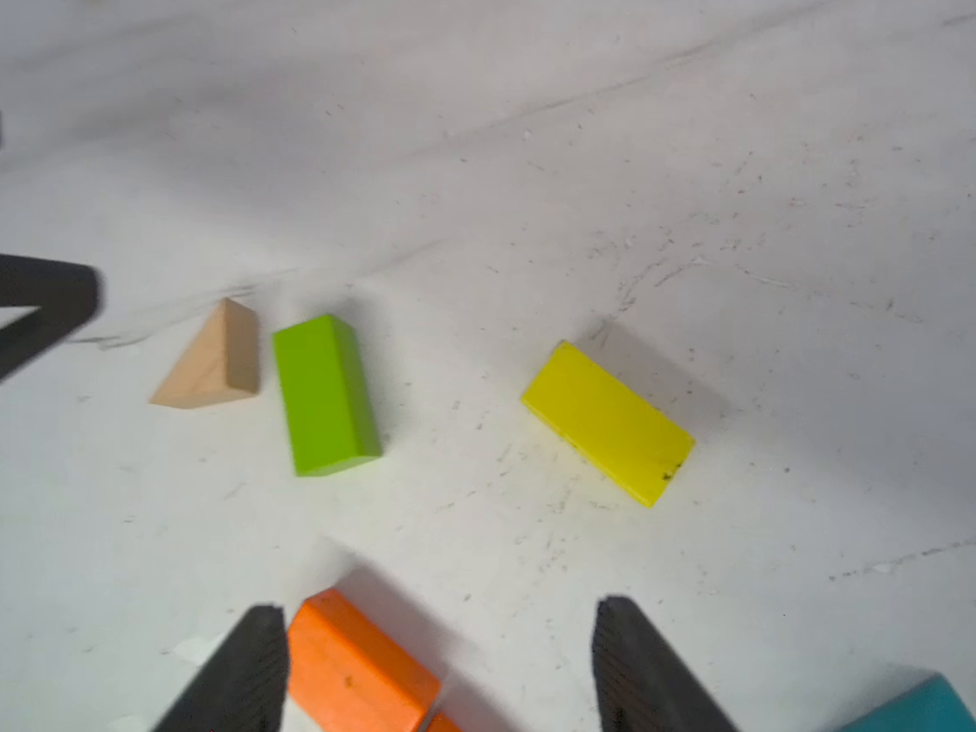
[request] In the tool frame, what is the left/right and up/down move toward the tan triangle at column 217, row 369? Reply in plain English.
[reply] To center the tan triangle at column 217, row 369 on the tool axis, the gripper moves 100 mm to the left and 55 mm down.
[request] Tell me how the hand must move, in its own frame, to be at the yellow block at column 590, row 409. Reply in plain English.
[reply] Using the gripper's own axes, the move from the fingertips to the yellow block at column 590, row 409 is 59 mm to the right, 46 mm down and 120 mm forward.
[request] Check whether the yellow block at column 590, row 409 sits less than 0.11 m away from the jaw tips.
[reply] no
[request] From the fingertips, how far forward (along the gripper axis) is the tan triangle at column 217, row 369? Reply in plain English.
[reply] Measured along the approach axis, the fingertips are short of the tan triangle at column 217, row 369 by 159 mm.
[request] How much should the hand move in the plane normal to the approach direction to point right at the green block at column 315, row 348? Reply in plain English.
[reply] The in-plane displacement from the gripper axis to the green block at column 315, row 348 amounts to 54 mm to the left and 42 mm down.
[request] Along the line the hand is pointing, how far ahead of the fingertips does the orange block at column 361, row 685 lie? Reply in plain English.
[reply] Measured along the approach axis, the fingertips are short of the orange block at column 361, row 685 by 71 mm.
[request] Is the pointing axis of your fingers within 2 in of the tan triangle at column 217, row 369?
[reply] no
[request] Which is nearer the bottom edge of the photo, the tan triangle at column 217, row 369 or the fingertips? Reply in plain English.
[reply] The fingertips are nearer the bottom of the photo than the tan triangle at column 217, row 369.
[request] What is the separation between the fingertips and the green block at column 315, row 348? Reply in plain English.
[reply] Measured at the fingertips, my distance to the green block at column 315, row 348 is 170 mm.
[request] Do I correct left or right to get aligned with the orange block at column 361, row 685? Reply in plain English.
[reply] Relative to my fingers, the orange block at column 361, row 685 is on my left.
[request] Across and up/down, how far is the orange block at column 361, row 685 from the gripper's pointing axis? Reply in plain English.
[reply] In the gripper frame, pointing the fingers straight at the orange block at column 361, row 685 calls for a shift of 28 mm to the left and 128 mm down.
